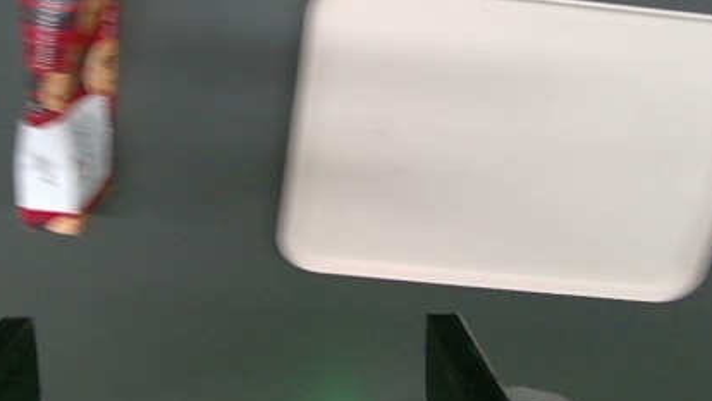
So is the red cookie box seen at (x=67, y=66) left of the fingers, or right of them? -> Relative to my fingers, the red cookie box seen at (x=67, y=66) is on my left.
So is the tray seen at (x=530, y=138) left of the fingers, or right of them? -> Relative to my fingers, the tray seen at (x=530, y=138) is on my right.
in gripper frame, up/down to the red cookie box seen at (x=67, y=66)? -> Aligning the fingers with the red cookie box seen at (x=67, y=66), as seen in the wrist camera, takes a vertical move of 3.2 centimeters up.
How far ahead of the fingertips, in the direction they point, is the tray seen at (x=530, y=138)? -> The remaining forward travel before the fingers are even with the tray seen at (x=530, y=138) is 33.8 centimeters.
